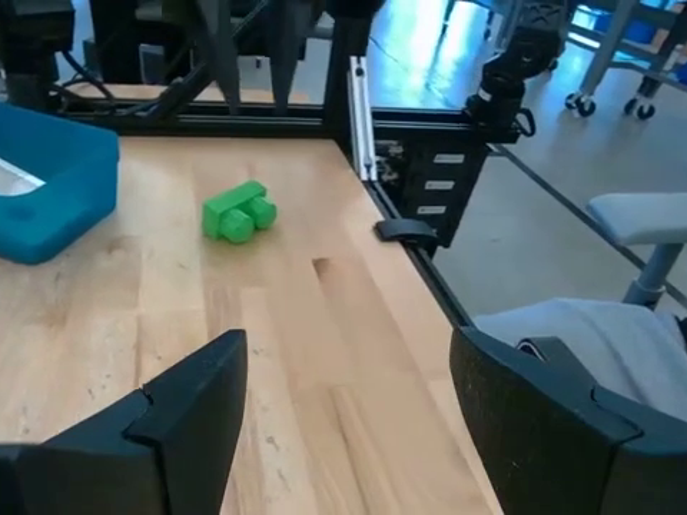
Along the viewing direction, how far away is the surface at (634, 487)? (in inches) 2.3 in
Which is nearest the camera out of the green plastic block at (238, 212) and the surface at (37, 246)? the surface at (37, 246)
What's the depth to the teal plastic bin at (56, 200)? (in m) 0.325 m
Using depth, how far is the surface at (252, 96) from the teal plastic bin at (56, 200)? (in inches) 15.7 in
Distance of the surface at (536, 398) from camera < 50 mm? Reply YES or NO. NO
